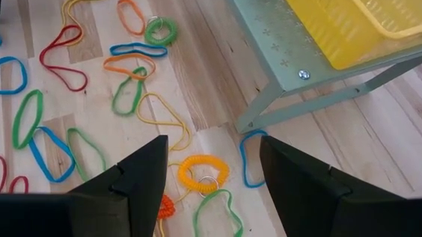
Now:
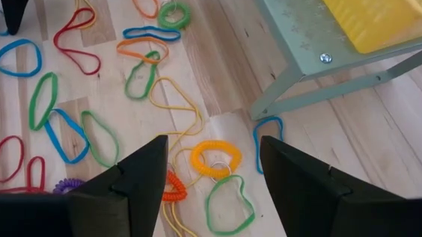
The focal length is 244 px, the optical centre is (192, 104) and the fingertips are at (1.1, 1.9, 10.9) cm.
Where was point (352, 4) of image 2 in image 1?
[325, 24]
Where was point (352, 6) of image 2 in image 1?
[326, 25]
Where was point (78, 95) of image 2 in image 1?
[64, 112]
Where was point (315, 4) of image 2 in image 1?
[293, 23]
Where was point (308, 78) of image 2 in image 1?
[289, 94]
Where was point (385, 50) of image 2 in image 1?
[358, 67]
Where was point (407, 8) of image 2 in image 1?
[373, 30]
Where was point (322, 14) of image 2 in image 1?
[300, 32]
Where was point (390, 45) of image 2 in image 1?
[362, 62]
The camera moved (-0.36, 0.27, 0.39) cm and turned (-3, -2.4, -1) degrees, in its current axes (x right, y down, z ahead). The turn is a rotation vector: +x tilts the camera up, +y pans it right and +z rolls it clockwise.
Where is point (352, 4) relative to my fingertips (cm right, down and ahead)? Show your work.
In image 1: (325, 24)
Lens distortion: small
Without the rotation = (325, 24) rotated by (3, 2.4, 1) degrees = (343, 10)
Shift in x = 343 - 352 = -9 px, too small to triangulate
Depth: about 16.7 cm
Right of the camera = (x - centre x) * depth / focal length = (352 - 192) * 16.7 / 244 = 11.0 cm
Down from the camera = (y - centre y) * depth / focal length = (4 - 104) * 16.7 / 244 = -6.8 cm
Offset = (right, down, depth) - fingertips = (11.0, -6.8, 16.7) - (1.1, 1.9, 10.9) = (9.9, -8.7, 5.8) cm
If I closed now, would that point be between the fingertips? no
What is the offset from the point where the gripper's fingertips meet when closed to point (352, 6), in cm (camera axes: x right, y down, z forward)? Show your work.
In image 1: (326, 25)
Lens distortion: small
Without the rotation = (326, 25) rotated by (3, 2.4, 1) degrees = (344, 11)
Shift in x = 344 - 352 = -8 px, too small to triangulate
Depth: about 16.7 cm
Right of the camera: about 11.1 cm
Down from the camera: about -6.8 cm
Offset = (right, down, depth) - fingertips = (11.1, -6.8, 16.7) - (1.1, 1.9, 10.9) = (10.0, -8.7, 5.8) cm
If I closed now, would that point be between the fingertips? no
